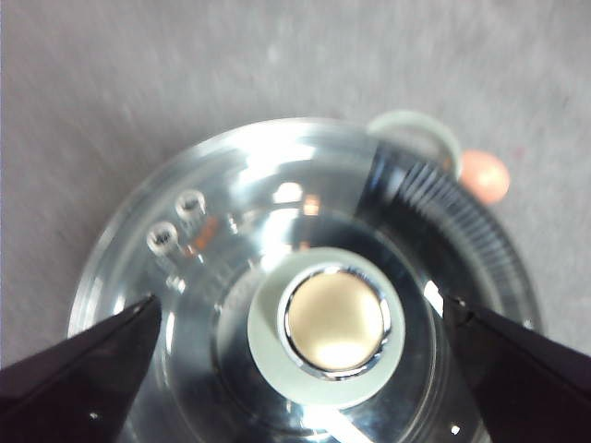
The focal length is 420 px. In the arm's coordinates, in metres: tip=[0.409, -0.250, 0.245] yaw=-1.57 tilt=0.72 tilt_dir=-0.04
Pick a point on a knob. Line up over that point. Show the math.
Knob: at (328, 326)
Going straight down, the gripper lands at: (298, 323)
Error right in the picture ≈ 0.012 m
Error up in the picture ≈ -0.001 m
Picture right, in the arm's axes = (cos(yaw), sin(yaw)) = (cos(-1.57), sin(-1.57)) = (0.001, -1.000)
Picture up, in the arm's axes = (-sin(yaw), cos(yaw)) = (1.000, 0.001)
Move = error right × picture right + error up × picture up = 0.012 × (0.001, -1.000) + (-0.001) × (1.000, 0.001) = (-0.001, -0.012) m
Goal = tip + move = (0.409, -0.250) + (-0.001, -0.012) = (0.408, -0.262) m
Length of the move = √((-0.001)² + (-0.012)²) = 0.012 m
Lined up to begin with (within 0.02 m)? 0.012 < 0.02, so yes
